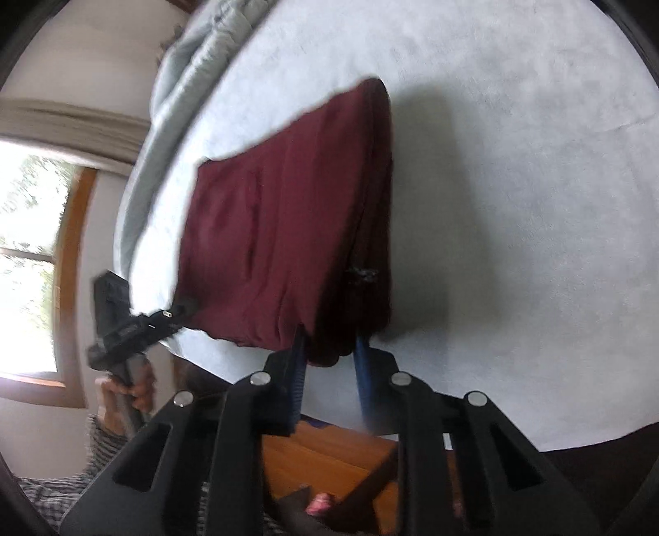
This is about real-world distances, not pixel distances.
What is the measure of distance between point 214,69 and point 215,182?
707mm

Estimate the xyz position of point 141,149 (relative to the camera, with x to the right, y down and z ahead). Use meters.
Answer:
(-1.086, -0.700, 1.019)

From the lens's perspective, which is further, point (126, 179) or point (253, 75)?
point (126, 179)

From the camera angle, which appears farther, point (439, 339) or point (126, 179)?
point (126, 179)

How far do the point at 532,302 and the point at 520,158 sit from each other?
0.347ft

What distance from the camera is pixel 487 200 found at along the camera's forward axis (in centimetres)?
15.2

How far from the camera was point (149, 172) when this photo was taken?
0.662 meters

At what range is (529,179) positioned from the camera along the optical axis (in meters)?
0.133

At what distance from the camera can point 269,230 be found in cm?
21.4

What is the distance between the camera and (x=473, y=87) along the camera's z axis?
158 millimetres

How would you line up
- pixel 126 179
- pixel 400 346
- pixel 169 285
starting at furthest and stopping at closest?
pixel 126 179
pixel 169 285
pixel 400 346

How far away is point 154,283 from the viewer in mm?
566

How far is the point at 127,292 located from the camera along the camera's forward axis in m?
0.255

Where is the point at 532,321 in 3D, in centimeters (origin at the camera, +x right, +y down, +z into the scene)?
(13.6, 3.3, 13.0)

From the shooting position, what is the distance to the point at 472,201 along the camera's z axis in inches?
6.24

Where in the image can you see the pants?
(280, 231)

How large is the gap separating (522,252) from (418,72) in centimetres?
20.9

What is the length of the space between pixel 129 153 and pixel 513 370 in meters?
1.689
